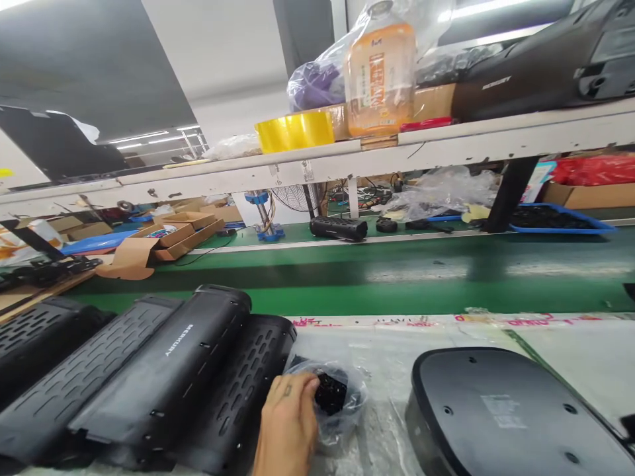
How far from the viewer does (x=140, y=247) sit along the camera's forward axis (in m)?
0.861

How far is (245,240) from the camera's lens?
103.0 cm

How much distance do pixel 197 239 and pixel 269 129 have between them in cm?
93.4

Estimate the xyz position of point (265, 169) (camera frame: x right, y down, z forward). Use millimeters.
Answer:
(-72, -125, 284)

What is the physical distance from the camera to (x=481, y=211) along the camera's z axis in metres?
0.842

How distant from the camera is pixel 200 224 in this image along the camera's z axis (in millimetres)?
1088

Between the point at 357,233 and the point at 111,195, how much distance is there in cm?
68.4

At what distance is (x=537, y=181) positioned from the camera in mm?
913

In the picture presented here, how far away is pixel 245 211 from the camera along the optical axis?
212.5 cm

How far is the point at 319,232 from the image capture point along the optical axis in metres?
0.899

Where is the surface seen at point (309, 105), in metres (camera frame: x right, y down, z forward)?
(-0.014, -0.322, 0.385)

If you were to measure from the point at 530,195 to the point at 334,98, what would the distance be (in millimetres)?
1080

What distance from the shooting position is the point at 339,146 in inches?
10.30

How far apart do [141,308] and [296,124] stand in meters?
0.453

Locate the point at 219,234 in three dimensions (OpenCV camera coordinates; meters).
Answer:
(-0.536, -0.027, 1.107)

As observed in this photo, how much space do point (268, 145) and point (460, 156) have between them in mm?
244

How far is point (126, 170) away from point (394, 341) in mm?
609

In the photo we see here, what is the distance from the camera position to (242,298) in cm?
36.5
